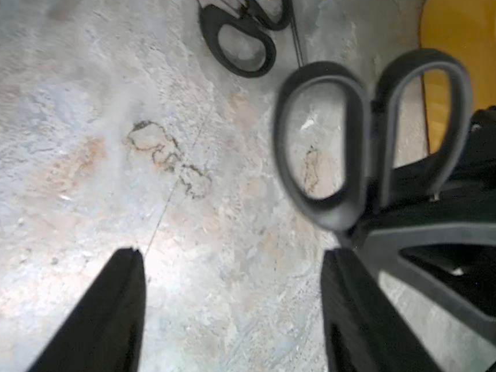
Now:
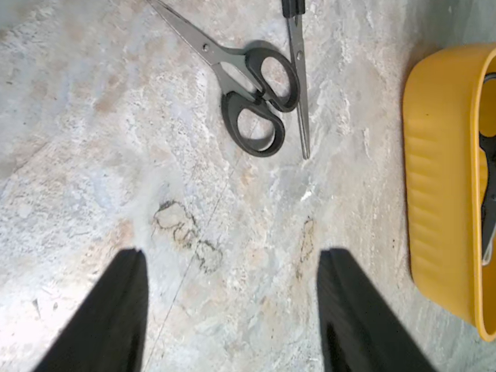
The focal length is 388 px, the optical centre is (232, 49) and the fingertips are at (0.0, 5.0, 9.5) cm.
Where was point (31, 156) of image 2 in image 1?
out of view
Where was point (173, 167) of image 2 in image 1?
[146, 85]
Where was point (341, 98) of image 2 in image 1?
[345, 20]
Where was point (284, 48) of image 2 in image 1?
out of view
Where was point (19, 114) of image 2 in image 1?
out of view
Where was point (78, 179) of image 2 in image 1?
[34, 91]
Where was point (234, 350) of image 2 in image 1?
[231, 280]
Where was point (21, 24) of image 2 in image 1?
out of view
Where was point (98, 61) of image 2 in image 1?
out of view
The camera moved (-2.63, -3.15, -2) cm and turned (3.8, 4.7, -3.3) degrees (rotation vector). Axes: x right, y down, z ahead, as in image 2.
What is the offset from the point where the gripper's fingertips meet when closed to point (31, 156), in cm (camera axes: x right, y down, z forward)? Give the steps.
In image 1: out of view, so can't triangulate
Depth ~ 15.6 cm
Right of the camera ~ -8.1 cm
Down from the camera ~ 4.0 cm
From the fingertips = (right, down, depth) - fingertips = (-8.1, 4.0, 15.6) - (0.0, 5.0, 9.5) = (-8.1, -1.0, 6.1) cm
Between the fingers? no
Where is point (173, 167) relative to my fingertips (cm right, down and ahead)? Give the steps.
In image 1: (146, 85)
Lens distortion: small
With the camera's turn undone = (146, 85) rotated by (-3.8, -4.7, 3.3) degrees = (108, 106)
Parallax in x = 108 - 173 = -65 px
Pixels from centre = 108 - 232 = -124 px
Depth = (focal length * move right - pixels from centre * move ahead) / parallax = (388 * (-2.63) - (-124) * (-2)) / (-65) = (-1020.44 - 248) / (-65) = -1268.44 / (-65) = 19.5 cm
Right of the camera ~ -3.0 cm
Down from the camera ~ 5.6 cm
From the fingertips = (right, down, depth) - fingertips = (-3.0, 5.6, 19.5) - (0.0, 5.0, 9.5) = (-3.0, 0.6, 10.0) cm
Between the fingers? no
